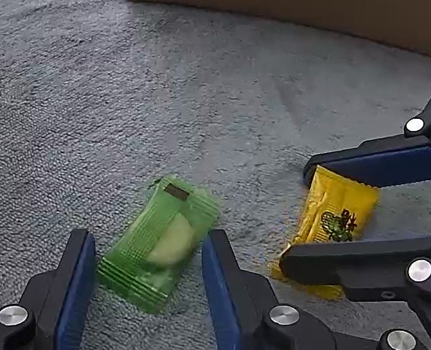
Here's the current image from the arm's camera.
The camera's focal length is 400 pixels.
d(the green sweet at <158, 246>, the point at <277, 59>) = 0.12 m
closer one (the green sweet at <158, 246>, the point at <409, 31>) = the green sweet at <158, 246>
the point at <49, 278> vs the point at <6, 238> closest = the point at <49, 278>
more distant of the point at <277, 59> / the point at <339, 257> = the point at <277, 59>
